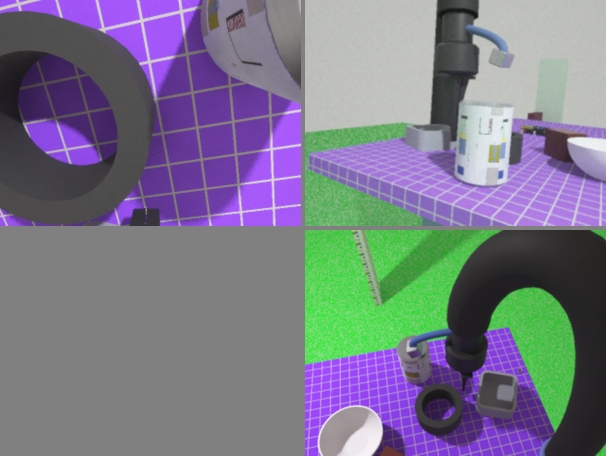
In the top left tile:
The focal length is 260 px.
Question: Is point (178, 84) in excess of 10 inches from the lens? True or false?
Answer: False.

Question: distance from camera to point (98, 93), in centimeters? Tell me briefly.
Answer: Relative to the camera, point (98, 93) sits at a depth of 16.8 centimeters.

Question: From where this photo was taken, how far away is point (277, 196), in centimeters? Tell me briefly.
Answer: Looking through the camera, point (277, 196) is about 17.5 centimeters away.

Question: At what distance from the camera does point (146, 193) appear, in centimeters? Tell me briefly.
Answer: The depth of point (146, 193) is 18.1 centimeters.

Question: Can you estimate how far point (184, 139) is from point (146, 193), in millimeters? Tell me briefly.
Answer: Point (146, 193) and point (184, 139) are 49 millimeters apart.

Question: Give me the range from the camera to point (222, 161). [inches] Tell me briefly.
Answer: From the lens, point (222, 161) is about 6.8 inches away.

